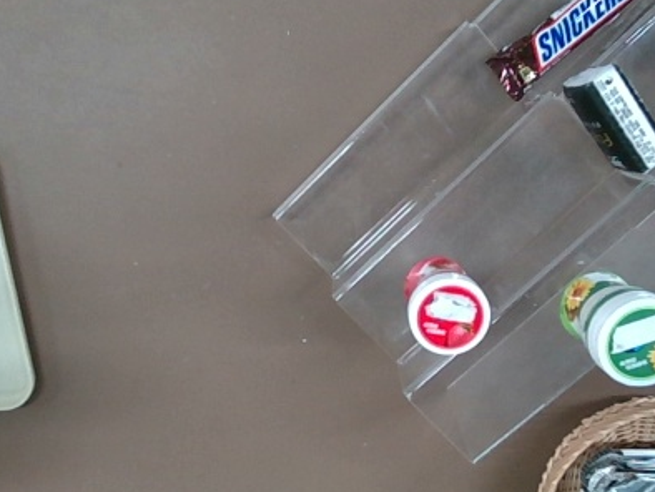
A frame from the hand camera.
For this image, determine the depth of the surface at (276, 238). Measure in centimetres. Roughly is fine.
The surface at (276, 238) sits about 59 centimetres away.
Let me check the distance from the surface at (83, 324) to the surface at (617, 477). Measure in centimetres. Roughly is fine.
Roughly 50 centimetres.
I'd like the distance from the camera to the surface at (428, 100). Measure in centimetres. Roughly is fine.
It's about 56 centimetres away.
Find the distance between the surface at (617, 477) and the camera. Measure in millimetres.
550 millimetres from the camera.
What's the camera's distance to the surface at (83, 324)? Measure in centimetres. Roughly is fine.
About 61 centimetres from the camera.
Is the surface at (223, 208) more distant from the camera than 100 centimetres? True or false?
false
